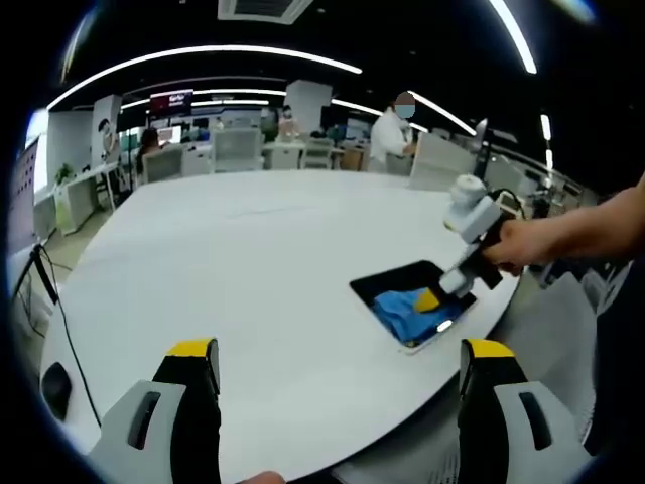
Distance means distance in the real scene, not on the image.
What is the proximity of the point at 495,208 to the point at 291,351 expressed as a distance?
0.31 m

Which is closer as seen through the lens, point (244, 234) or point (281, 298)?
point (281, 298)

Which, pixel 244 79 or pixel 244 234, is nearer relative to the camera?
pixel 244 234

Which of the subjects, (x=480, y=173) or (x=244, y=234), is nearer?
(x=244, y=234)

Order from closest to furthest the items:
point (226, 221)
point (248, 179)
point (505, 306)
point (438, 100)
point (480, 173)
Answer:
point (505, 306)
point (226, 221)
point (248, 179)
point (480, 173)
point (438, 100)

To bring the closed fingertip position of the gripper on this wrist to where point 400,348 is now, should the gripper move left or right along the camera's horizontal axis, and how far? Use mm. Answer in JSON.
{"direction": "right", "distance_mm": 94}

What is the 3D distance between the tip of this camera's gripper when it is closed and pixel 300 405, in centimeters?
13.5

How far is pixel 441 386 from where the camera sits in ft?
0.67

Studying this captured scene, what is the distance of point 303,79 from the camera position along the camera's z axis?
4205mm

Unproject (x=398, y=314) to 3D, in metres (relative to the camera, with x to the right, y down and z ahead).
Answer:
(0.095, 0.100, 0.292)

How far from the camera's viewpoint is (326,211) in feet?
2.21

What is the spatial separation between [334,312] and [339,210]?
44.4 cm

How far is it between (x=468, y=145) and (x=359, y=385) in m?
6.65

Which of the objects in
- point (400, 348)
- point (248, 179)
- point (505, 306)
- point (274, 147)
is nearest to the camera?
point (400, 348)

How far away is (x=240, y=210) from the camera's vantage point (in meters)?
0.60

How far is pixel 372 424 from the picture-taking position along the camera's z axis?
0.17m

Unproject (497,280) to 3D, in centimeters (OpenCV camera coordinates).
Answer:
(19.5, 4.2, 19.8)

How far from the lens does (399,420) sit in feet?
0.55

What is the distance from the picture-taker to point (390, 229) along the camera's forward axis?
2.028 ft

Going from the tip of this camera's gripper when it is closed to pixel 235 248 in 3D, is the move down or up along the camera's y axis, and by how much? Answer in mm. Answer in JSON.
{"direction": "up", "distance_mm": 45}

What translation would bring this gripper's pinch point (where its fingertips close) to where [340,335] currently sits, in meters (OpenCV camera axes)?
(0.011, 0.071, 0.150)

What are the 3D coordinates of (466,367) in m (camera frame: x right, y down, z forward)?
(0.063, 0.058, 0.075)

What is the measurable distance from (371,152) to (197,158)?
2.12 metres

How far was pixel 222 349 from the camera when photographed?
0.719ft

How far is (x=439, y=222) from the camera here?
0.77 meters

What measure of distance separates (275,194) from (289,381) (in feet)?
2.25

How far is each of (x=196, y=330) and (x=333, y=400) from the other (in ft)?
0.66
